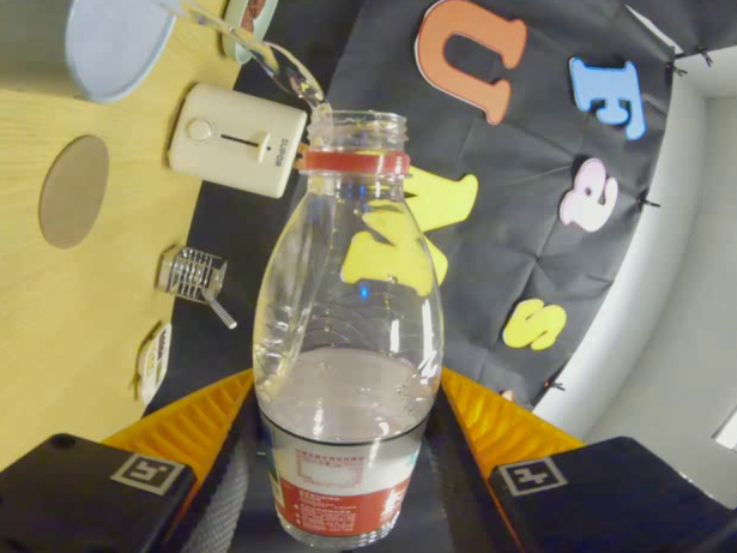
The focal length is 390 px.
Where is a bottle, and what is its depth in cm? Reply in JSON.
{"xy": [346, 323], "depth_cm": 10.0}
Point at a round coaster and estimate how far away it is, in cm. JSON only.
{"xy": [79, 170], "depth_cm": 26.7}
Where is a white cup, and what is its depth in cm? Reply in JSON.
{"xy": [53, 32], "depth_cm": 7.6}
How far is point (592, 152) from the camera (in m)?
1.022
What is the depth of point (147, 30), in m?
0.134
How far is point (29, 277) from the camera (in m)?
0.223
